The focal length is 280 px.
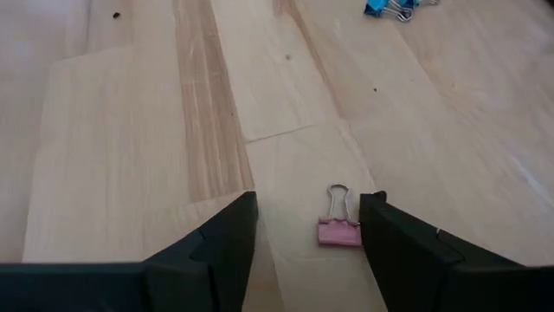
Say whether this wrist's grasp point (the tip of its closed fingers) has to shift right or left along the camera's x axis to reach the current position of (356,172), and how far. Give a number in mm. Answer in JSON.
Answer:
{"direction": "right", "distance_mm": 22}

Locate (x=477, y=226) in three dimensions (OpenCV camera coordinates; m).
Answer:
(0.077, 0.027, 0.107)

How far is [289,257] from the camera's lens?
107 mm

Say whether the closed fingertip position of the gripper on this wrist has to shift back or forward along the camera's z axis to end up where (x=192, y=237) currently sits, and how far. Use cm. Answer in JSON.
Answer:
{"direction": "back", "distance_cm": 3.9}

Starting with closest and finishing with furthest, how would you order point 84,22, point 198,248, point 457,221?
point 198,248
point 457,221
point 84,22

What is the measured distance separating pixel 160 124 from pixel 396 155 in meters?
0.109

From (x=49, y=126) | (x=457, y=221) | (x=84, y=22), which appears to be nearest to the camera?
(x=457, y=221)

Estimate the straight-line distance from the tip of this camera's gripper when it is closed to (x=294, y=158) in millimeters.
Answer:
23

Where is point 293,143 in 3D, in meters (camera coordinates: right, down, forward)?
(0.007, -0.006, 0.126)

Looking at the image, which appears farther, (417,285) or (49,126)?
(49,126)

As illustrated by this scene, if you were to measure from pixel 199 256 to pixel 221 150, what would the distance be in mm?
71

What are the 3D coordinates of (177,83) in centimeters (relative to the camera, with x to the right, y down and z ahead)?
(-5.2, -3.8, 14.4)

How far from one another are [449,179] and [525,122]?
0.155 ft

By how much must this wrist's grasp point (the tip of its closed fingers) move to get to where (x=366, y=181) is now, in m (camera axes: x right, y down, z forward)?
(0.026, -0.009, 0.008)

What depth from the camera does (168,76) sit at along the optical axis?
14.6cm

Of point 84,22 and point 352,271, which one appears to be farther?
point 84,22

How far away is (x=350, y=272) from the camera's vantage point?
10.3 cm

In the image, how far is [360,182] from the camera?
11.7 cm

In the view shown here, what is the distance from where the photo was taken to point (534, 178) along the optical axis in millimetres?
113

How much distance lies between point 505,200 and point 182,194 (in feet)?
0.432

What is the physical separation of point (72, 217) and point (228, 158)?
0.070 metres

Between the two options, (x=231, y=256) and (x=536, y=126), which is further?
(x=536, y=126)

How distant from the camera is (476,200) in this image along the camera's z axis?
11.1cm

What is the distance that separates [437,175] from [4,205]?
18.6cm

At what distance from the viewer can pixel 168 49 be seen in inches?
6.07

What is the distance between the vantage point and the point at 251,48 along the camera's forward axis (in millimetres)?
152

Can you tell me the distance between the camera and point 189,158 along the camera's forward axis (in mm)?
126
